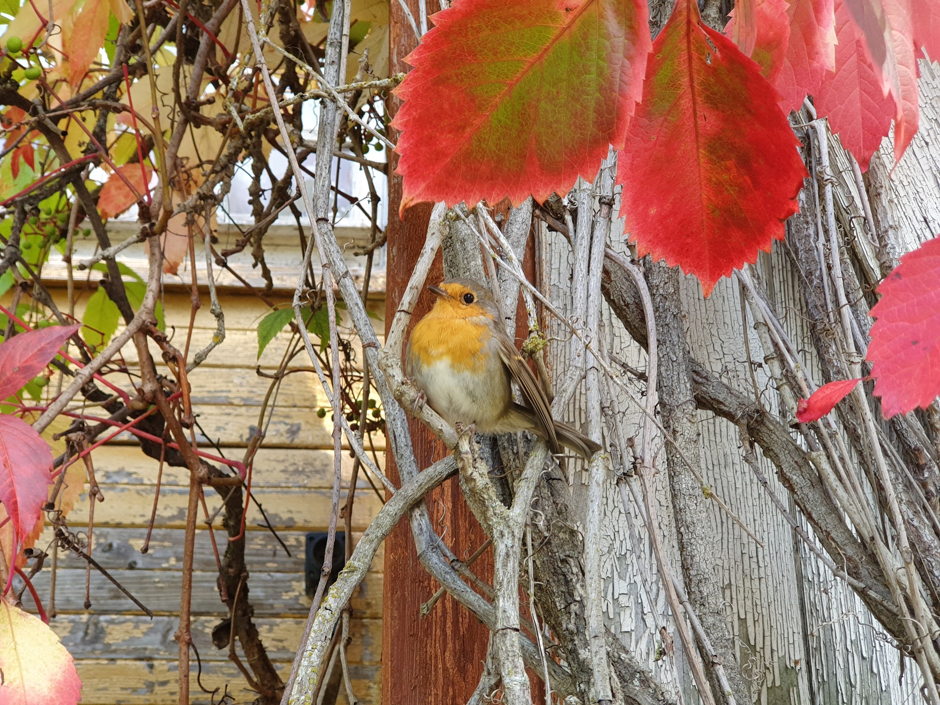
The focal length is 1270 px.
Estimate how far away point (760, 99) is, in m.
0.390
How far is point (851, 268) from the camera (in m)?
0.626
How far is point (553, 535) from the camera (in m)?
0.526
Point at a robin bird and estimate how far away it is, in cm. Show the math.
Pixel: (480, 369)
Opposite edges: (428, 287), (584, 456)
Apparent size = sqrt((584 - 428)^2 + (456 - 287)^2) = 230 px
Real size ≈ 11.7 cm
Distance from the camera = focal length * real size / apparent size = 1270 * 11.7 / 230 = 64.6 cm
